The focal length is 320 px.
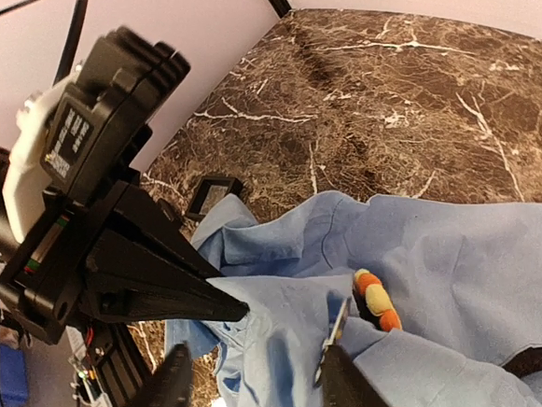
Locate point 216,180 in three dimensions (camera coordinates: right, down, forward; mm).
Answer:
(-79, -33, 463)

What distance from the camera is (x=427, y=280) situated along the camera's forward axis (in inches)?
9.51

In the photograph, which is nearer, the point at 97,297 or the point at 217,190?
the point at 97,297

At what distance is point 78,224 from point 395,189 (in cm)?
31.2

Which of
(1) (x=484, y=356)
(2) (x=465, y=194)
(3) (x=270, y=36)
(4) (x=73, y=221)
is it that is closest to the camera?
(4) (x=73, y=221)

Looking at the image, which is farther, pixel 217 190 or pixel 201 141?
pixel 201 141

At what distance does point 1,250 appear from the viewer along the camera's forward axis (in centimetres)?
11.1

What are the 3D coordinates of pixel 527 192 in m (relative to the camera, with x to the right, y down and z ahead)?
(0.264, -0.010, 0.255)

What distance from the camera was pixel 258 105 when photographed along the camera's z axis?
528mm

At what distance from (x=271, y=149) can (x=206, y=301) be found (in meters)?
0.347

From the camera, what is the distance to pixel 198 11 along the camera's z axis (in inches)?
22.81

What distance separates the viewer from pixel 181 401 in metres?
0.077

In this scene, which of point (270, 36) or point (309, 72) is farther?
point (270, 36)

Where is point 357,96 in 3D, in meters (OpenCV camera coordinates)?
(0.125, -0.152, 0.428)

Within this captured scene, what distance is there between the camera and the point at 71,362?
441 millimetres

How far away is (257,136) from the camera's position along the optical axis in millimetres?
492

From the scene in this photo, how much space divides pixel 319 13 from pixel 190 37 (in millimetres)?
278

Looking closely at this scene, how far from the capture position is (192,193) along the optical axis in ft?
1.644

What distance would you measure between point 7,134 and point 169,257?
54.5cm

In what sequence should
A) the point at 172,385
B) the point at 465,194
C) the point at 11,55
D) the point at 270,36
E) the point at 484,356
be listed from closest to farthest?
the point at 172,385 < the point at 484,356 < the point at 465,194 < the point at 11,55 < the point at 270,36

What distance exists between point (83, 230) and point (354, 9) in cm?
63.3

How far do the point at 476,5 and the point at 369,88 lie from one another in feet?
0.768

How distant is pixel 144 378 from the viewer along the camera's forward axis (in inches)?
14.60
